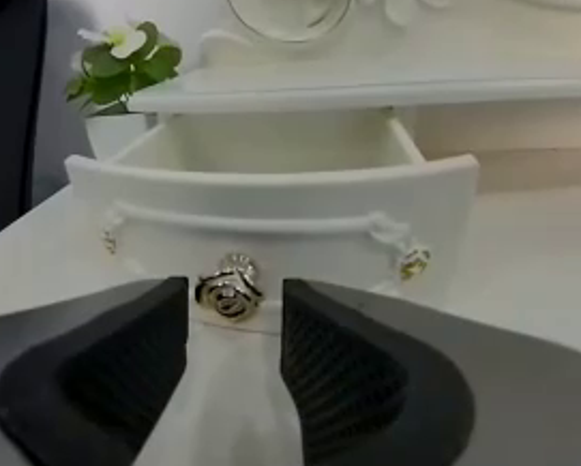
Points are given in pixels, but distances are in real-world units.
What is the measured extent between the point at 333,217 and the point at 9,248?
0.241 m

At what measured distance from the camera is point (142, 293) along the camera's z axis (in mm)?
94

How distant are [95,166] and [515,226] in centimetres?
24.8

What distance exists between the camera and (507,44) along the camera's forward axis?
0.232 m

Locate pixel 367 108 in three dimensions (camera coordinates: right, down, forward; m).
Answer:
(0.044, -0.066, 0.168)

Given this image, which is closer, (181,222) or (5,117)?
(181,222)

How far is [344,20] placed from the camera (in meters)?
0.236

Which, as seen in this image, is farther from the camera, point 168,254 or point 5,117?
point 5,117

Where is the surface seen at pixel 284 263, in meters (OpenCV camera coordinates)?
(-0.002, 0.011, 0.125)

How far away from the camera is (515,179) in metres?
0.248

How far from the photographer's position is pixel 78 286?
17.9cm

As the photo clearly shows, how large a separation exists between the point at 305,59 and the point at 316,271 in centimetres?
21.3

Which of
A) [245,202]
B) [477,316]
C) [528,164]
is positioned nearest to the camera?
[245,202]

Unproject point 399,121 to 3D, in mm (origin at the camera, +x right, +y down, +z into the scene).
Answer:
(62, -58, 169)

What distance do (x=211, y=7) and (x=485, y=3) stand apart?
29.1cm

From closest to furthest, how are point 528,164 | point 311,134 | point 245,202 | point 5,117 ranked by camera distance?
1. point 245,202
2. point 311,134
3. point 528,164
4. point 5,117

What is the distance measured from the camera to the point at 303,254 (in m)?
0.124

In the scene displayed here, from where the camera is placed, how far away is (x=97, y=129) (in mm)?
233

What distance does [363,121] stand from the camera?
6.88 inches

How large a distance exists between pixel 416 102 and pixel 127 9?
1.265 ft

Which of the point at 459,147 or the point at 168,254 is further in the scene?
the point at 459,147

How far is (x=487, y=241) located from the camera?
0.650 ft

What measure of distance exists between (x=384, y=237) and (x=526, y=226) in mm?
149
